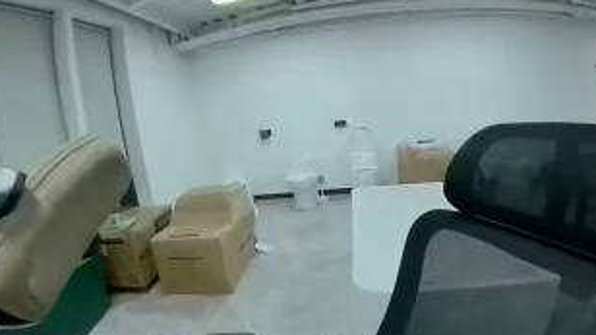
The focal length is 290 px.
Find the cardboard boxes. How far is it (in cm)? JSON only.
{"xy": [198, 243], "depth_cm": 198.4}
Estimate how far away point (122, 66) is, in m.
2.924
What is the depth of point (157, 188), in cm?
341.0
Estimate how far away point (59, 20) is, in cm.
201.7
